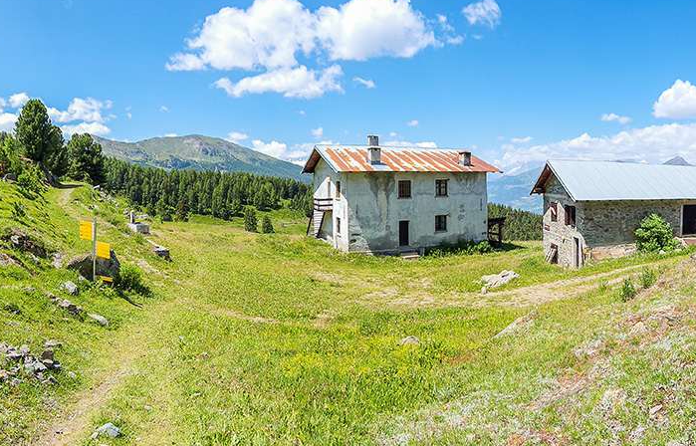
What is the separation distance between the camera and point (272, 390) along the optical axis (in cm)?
1099

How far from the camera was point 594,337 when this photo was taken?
12243 millimetres

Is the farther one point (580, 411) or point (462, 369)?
point (462, 369)

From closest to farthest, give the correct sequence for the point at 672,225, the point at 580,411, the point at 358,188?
the point at 580,411, the point at 672,225, the point at 358,188

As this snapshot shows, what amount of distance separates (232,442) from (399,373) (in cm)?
503

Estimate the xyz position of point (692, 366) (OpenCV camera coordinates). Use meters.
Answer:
(6.42, 2.82, 9.16)

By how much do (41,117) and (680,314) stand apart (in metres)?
61.6

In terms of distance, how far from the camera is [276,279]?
2685cm

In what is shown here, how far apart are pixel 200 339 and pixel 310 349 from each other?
3.73 metres

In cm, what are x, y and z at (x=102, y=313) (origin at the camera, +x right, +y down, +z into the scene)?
(-887, 332, 1533)

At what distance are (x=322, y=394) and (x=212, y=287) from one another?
46.7 feet

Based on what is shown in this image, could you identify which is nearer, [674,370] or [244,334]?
[674,370]

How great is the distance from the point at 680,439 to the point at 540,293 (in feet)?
51.7

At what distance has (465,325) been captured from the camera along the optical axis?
17.3 m

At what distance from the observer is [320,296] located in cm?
2386

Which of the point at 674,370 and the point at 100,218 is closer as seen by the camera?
the point at 674,370

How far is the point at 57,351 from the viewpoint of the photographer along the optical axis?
37.5 ft

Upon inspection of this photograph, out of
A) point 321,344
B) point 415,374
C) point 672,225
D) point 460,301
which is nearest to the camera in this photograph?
point 415,374

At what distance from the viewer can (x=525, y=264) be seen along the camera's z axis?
31.6m

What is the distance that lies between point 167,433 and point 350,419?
392 cm

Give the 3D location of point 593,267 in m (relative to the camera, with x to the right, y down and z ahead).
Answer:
(13.81, 2.84, 27.69)

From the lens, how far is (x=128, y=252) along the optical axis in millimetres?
25525

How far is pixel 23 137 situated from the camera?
51.0 m
